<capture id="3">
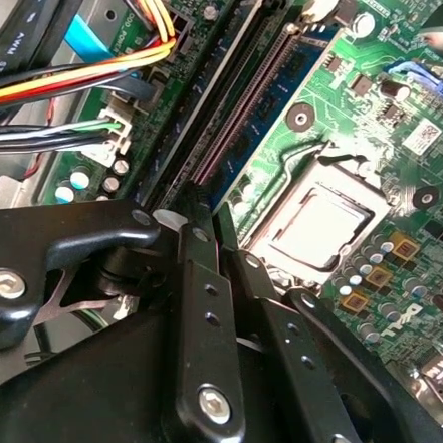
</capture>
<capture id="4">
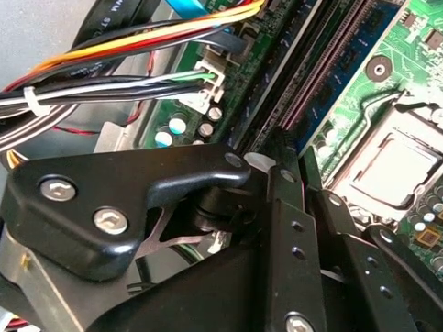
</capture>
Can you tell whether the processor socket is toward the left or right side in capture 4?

Right.

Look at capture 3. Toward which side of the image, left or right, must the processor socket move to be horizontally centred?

Left.

